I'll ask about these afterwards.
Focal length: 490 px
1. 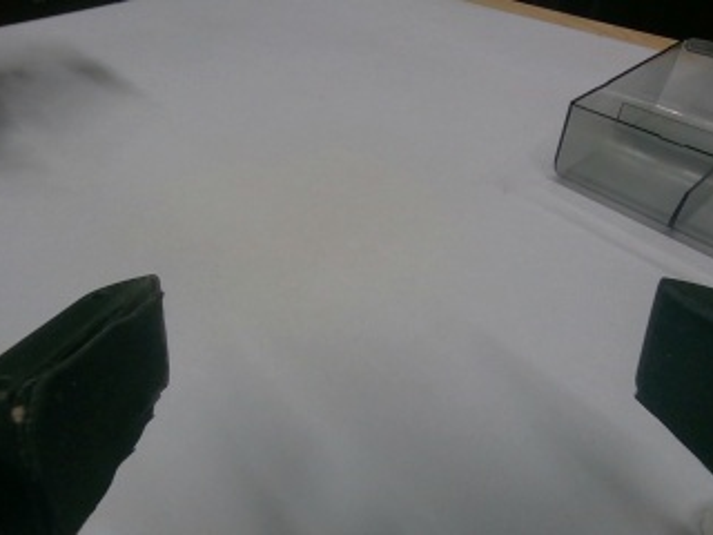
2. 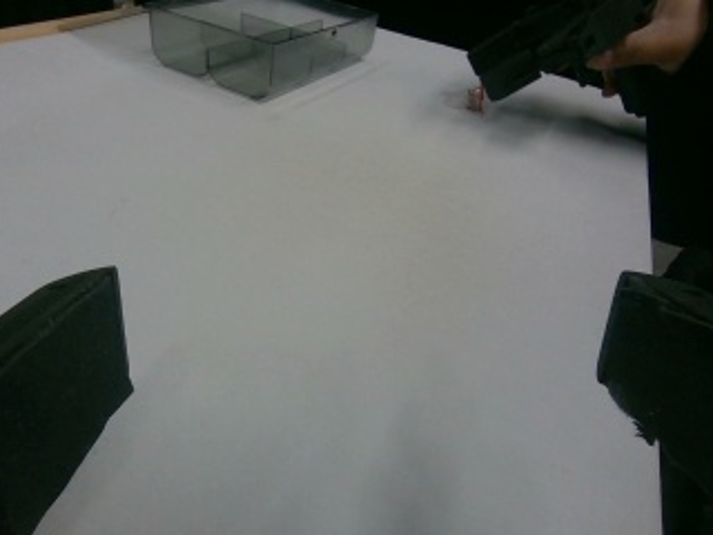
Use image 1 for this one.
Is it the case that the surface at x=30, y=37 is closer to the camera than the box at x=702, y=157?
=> no
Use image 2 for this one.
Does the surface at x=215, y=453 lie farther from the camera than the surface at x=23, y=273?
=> no
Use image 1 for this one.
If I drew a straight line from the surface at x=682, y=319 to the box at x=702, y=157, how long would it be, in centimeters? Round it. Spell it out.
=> fifteen centimetres
